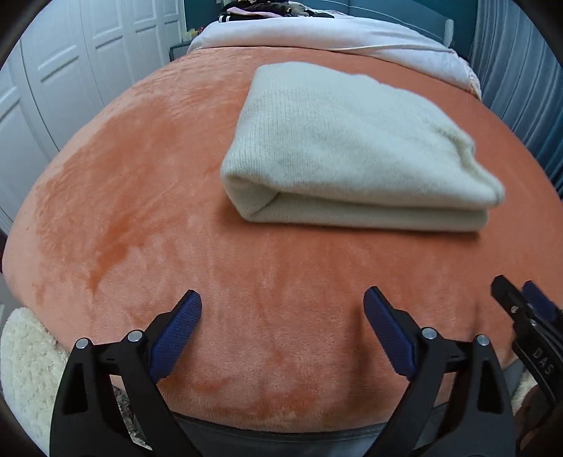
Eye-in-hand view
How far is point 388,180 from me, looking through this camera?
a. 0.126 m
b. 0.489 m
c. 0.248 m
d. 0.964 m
a.
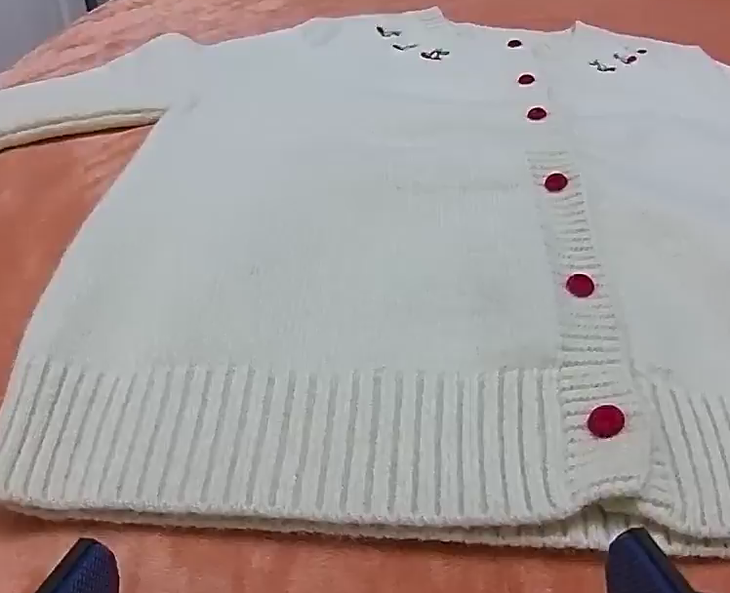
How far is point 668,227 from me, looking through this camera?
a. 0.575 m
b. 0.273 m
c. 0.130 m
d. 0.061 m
b.
